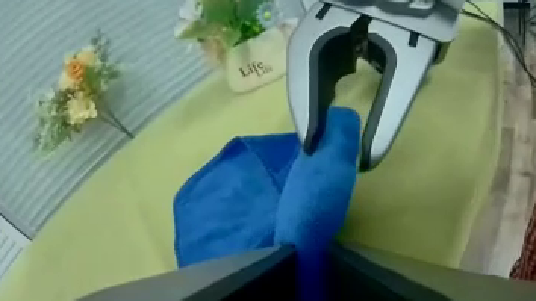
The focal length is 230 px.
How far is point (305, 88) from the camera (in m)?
0.156
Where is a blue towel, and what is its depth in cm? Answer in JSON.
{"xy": [267, 192], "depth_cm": 17.6}
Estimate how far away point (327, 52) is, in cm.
16.3
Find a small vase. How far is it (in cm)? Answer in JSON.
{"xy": [253, 64], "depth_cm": 35.2}
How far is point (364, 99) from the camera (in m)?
0.240
